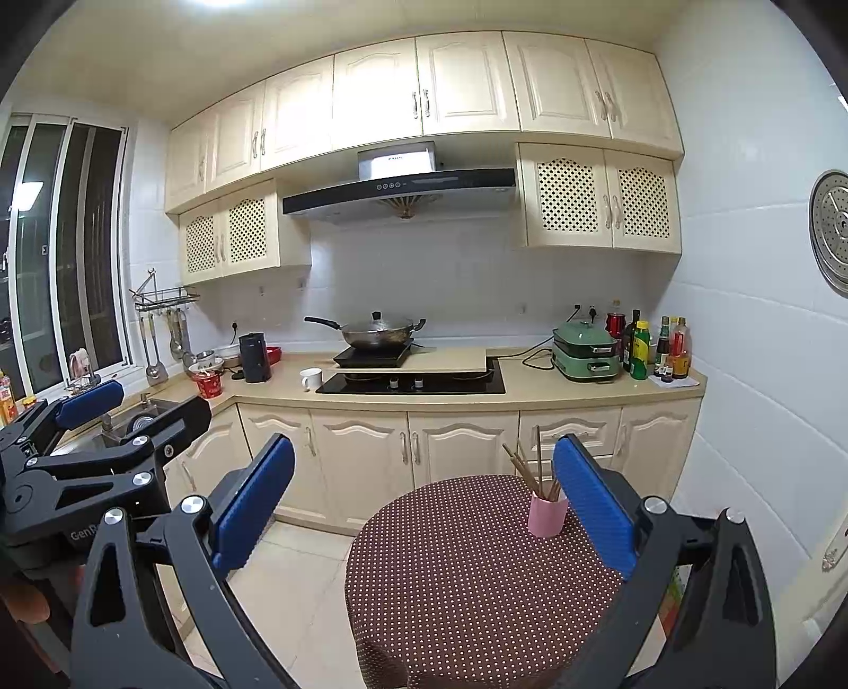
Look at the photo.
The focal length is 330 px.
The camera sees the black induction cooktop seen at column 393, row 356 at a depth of one hundred thirty centimetres.
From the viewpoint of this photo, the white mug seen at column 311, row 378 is one hundred twenty-nine centimetres away.
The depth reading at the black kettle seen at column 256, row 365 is one hundred forty-two centimetres.
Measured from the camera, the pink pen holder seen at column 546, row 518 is fifty-six centimetres away.
